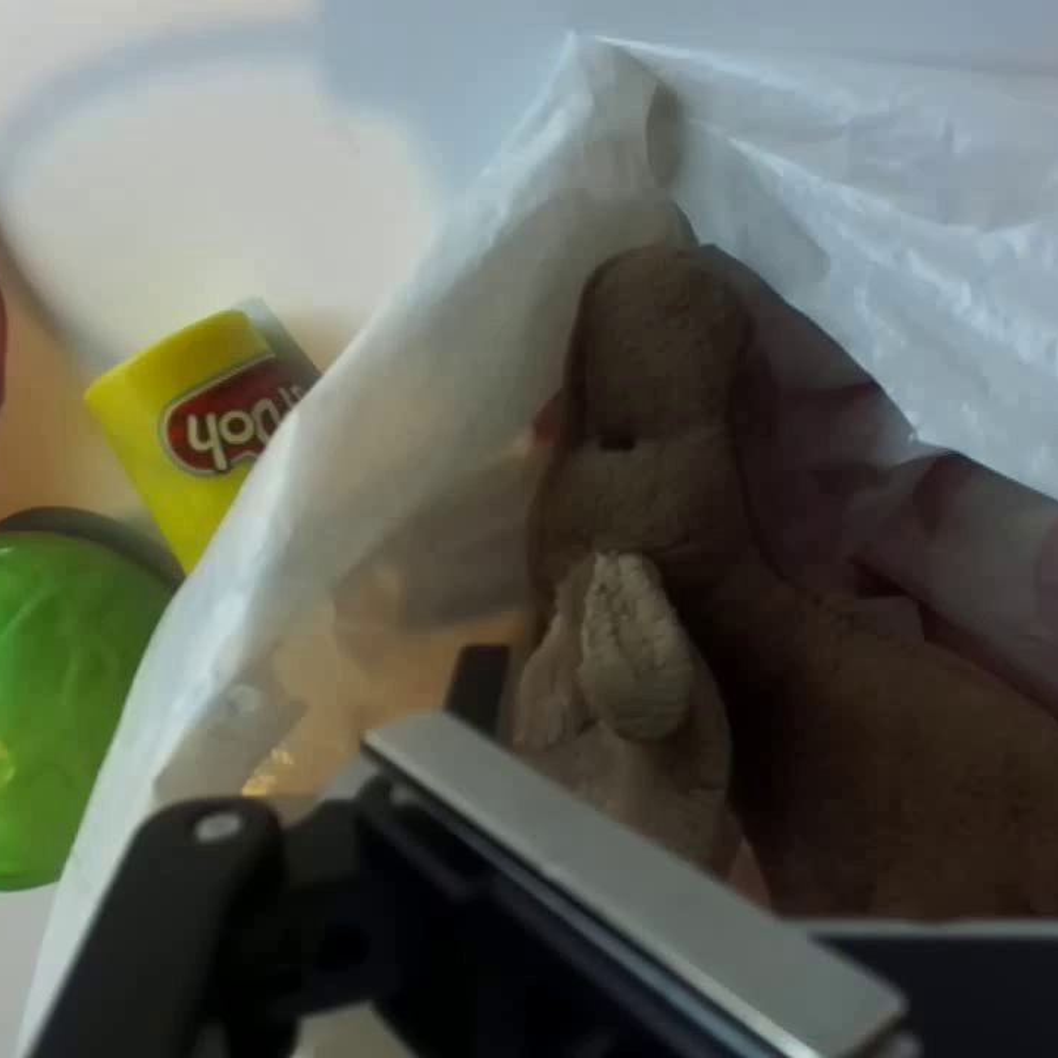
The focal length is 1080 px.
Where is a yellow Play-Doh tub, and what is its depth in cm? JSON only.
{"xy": [191, 426], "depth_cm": 21.3}
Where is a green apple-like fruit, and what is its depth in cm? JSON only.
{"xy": [0, 706], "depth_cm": 22.6}
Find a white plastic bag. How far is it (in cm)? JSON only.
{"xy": [1051, 266], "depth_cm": 16.5}
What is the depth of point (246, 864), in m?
0.096
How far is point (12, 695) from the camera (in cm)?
22.7
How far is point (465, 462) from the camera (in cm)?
18.2
